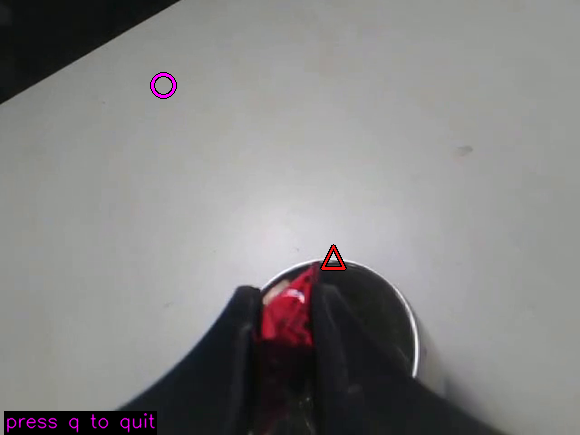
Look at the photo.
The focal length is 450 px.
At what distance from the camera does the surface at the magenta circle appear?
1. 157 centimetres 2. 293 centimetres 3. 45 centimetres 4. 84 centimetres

3

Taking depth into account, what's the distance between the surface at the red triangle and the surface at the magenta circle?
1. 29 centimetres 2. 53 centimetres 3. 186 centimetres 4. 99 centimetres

1

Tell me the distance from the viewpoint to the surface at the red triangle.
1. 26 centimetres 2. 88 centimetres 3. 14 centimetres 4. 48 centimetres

1

